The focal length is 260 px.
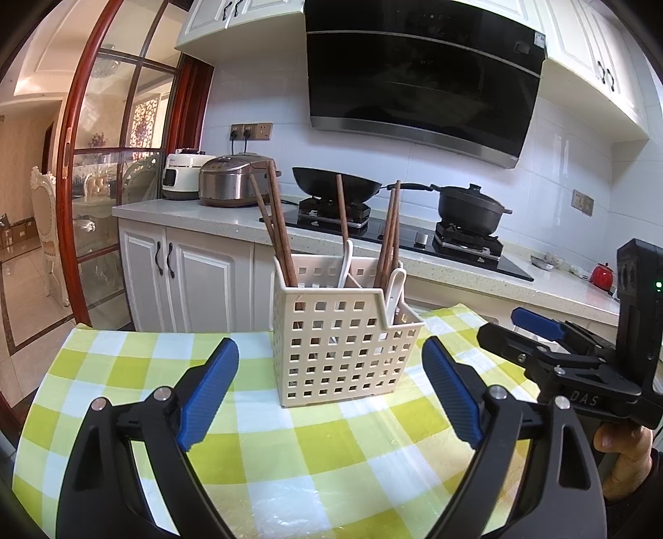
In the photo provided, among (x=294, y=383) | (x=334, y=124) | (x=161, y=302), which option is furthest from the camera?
(x=334, y=124)

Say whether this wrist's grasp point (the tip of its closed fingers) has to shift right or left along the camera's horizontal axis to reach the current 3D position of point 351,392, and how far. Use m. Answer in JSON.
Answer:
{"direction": "right", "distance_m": 0.024}

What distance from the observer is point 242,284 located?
0.714m

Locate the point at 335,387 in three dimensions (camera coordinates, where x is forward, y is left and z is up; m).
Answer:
(0.252, -0.006, -0.122)

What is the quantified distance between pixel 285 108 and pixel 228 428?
4.239ft

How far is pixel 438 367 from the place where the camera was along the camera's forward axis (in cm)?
9.4

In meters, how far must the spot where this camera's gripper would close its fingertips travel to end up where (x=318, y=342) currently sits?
0.095

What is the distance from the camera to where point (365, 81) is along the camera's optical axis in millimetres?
763

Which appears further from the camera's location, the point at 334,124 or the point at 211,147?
the point at 211,147

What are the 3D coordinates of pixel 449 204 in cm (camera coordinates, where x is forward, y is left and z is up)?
(71.8, -37.3, 21.4)

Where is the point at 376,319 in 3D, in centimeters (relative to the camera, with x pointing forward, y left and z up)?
(22.6, -4.1, -4.2)

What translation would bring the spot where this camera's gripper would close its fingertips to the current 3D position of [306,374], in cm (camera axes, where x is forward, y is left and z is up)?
(10.2, 2.3, -6.3)

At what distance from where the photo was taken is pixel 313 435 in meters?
0.217

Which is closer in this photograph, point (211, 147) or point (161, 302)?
point (161, 302)

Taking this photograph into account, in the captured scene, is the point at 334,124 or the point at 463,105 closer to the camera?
the point at 463,105

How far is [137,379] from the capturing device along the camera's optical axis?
22.3 cm

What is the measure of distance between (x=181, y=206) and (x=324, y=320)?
91.6 cm

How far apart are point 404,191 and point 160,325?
122.6cm

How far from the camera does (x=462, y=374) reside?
81 millimetres

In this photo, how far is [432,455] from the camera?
196 mm

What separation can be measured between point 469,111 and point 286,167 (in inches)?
33.96

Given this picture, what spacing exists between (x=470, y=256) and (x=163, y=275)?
104.0 cm

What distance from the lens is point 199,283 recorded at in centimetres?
76.6

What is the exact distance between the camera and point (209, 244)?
0.701 metres

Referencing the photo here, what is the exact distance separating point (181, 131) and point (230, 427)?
5.077 ft

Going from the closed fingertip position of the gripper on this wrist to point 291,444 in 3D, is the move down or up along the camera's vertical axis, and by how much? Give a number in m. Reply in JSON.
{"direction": "down", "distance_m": 0.129}

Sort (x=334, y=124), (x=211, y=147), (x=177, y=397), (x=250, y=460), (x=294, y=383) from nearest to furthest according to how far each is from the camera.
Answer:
1. (x=177, y=397)
2. (x=250, y=460)
3. (x=294, y=383)
4. (x=334, y=124)
5. (x=211, y=147)
